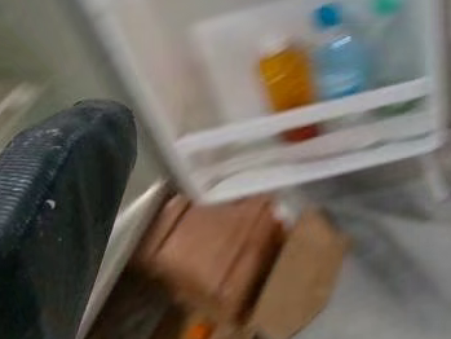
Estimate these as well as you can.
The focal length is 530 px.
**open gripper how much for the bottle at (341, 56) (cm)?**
6.1 cm

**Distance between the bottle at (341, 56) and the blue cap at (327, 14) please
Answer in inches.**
2.1 in

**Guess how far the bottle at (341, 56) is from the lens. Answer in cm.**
61.8 cm

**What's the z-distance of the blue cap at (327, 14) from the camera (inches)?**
23.4 in

